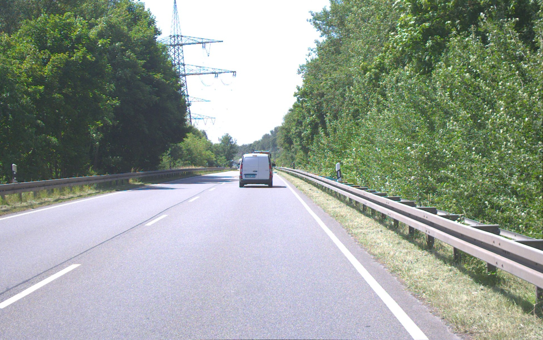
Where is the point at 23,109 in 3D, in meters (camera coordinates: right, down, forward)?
(-10.79, -2.48, 42.42)

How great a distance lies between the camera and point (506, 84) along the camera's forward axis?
17957 mm

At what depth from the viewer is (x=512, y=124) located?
56.2ft

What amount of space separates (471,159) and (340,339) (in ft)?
39.2

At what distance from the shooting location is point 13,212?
1014 inches

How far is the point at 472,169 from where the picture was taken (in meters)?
18.4

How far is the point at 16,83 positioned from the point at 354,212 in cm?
2224

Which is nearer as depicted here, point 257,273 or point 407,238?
point 257,273

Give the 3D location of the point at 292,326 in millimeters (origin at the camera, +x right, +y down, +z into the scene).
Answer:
(205, 1423, 8700)

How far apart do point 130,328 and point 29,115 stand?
34.8 m

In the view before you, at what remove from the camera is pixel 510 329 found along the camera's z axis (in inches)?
319

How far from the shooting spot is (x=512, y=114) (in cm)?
1653

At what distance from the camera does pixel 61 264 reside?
45.1 ft

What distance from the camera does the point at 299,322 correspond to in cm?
886

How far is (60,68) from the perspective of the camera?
1822 inches

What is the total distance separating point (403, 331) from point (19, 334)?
3.33 metres

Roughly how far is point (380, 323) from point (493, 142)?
32.9 ft

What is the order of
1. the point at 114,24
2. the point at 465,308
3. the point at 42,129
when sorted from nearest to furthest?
the point at 465,308 < the point at 42,129 < the point at 114,24

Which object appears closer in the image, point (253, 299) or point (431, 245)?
point (253, 299)

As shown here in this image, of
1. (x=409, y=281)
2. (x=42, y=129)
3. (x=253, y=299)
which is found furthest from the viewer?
(x=42, y=129)

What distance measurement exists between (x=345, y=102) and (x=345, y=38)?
7360 mm

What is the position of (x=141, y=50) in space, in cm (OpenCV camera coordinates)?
(-816, -734, 6172)

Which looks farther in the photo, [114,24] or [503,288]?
[114,24]
